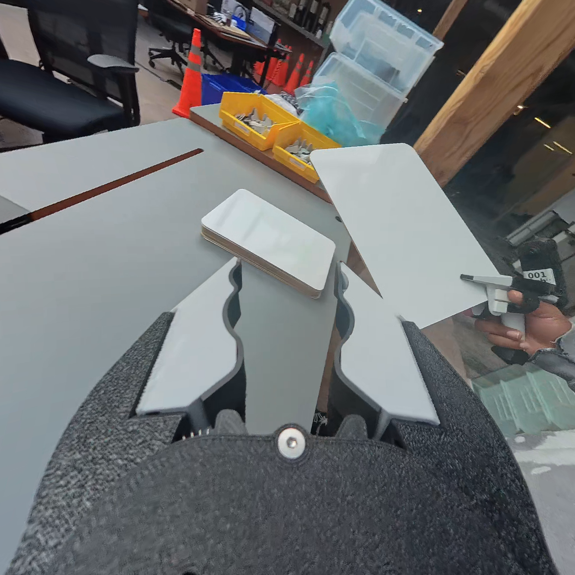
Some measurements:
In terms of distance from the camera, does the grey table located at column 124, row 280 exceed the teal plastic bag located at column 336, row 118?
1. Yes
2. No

2

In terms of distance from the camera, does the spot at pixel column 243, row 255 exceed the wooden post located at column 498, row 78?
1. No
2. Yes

1

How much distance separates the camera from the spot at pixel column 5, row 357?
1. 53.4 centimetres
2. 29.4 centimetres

2

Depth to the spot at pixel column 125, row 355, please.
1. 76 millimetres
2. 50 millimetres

1

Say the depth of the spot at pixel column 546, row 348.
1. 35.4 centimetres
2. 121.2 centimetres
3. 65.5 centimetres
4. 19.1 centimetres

1

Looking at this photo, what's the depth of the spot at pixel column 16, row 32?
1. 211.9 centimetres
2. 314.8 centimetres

1

